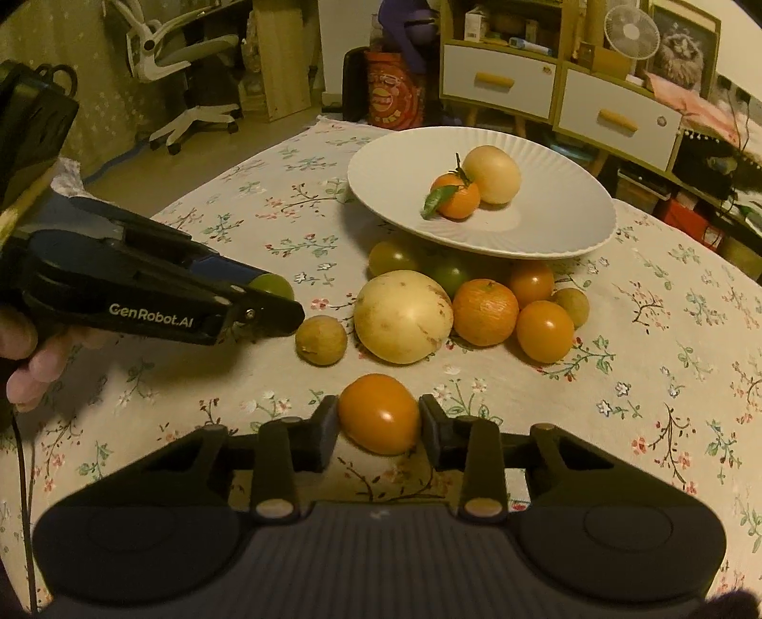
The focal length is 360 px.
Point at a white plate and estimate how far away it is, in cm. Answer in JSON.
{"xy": [562, 214], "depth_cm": 24.8}
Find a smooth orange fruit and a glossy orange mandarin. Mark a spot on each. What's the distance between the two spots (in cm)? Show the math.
Smooth orange fruit: pixel (485, 310), depth ≈ 17.8 cm
Glossy orange mandarin: pixel (379, 415), depth ≈ 13.0 cm
Gap across the image ≈ 6.9 cm
Depth gap = 17.8 − 13.0 = 4.8 cm
Total distance = √(gap across the image² + depth gap²) = √(6.9² + 4.8²) = 8.4 cm
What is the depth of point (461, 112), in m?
1.045
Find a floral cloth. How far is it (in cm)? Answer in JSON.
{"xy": [660, 379], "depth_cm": 16.3}
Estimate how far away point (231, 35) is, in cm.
117.2
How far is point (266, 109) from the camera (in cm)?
148.2
